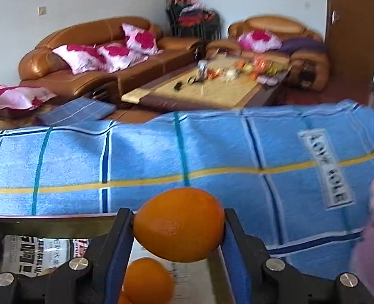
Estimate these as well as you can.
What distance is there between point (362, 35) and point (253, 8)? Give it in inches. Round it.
70 inches.
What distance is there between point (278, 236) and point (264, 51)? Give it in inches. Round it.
120 inches.
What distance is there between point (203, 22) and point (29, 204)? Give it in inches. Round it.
146 inches.
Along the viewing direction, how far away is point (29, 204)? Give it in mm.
222 millimetres.
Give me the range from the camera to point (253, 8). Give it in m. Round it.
3.40 metres.
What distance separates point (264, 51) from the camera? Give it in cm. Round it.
283 centimetres.
